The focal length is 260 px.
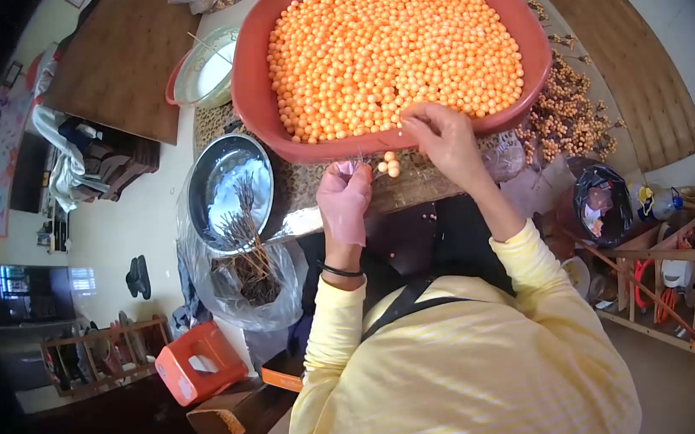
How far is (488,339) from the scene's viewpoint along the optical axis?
21.7cm

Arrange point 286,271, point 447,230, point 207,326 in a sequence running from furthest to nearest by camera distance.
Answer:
point 207,326, point 286,271, point 447,230

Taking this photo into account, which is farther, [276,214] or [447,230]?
[447,230]

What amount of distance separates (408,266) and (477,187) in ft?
2.013

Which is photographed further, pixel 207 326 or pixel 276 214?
pixel 207 326

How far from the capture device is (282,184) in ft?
1.375

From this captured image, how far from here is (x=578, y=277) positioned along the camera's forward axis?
55.6 centimetres

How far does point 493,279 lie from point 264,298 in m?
0.761

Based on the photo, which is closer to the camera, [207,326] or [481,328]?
[481,328]

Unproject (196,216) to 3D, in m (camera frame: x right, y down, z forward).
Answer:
(-0.293, -0.002, 0.442)

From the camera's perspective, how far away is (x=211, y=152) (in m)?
0.433

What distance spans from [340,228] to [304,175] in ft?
0.475

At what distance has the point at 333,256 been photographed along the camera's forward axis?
0.322 meters

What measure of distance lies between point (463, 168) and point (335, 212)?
6.31 inches

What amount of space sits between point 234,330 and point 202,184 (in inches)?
31.57

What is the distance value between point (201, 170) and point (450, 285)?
48.1 cm

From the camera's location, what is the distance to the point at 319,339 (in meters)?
0.340

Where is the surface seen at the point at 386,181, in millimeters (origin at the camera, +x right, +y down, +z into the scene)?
(58, -53, 387)

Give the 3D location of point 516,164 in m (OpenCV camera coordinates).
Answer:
(0.257, -0.084, 0.333)

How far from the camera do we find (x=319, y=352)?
334 millimetres

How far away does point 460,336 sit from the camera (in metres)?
0.239

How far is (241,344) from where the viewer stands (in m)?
0.968

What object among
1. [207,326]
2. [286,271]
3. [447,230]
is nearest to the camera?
[447,230]
